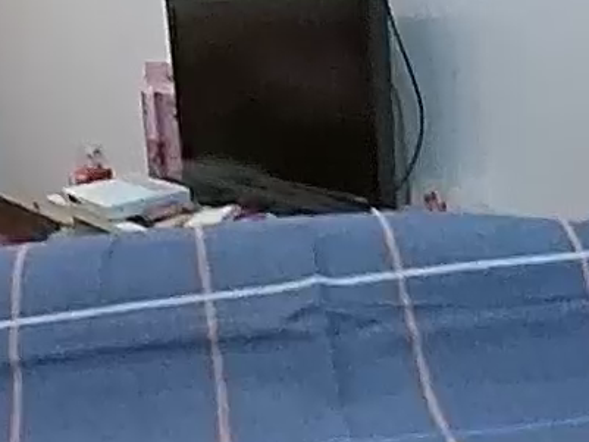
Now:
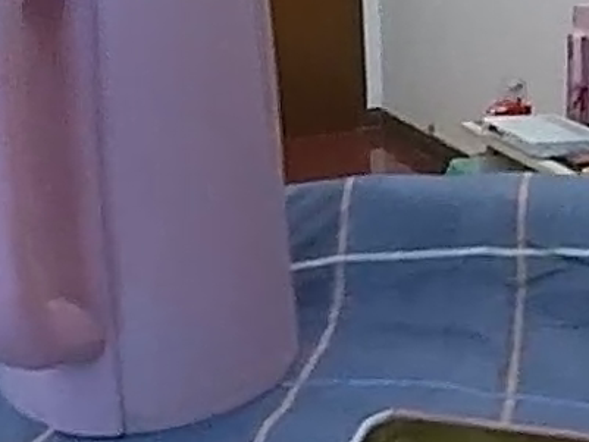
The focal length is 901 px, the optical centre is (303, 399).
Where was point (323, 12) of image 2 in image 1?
out of view
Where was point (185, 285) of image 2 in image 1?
out of view
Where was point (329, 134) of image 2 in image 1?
out of view
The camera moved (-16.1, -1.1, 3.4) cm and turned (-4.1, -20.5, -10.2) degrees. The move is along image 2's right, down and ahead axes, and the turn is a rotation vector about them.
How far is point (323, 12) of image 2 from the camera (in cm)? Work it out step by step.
In image 1: out of view, so can't triangulate
Estimated depth: about 411.0 cm
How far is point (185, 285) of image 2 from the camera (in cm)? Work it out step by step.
In image 1: out of view, so can't triangulate
Estimated depth: about 33.7 cm
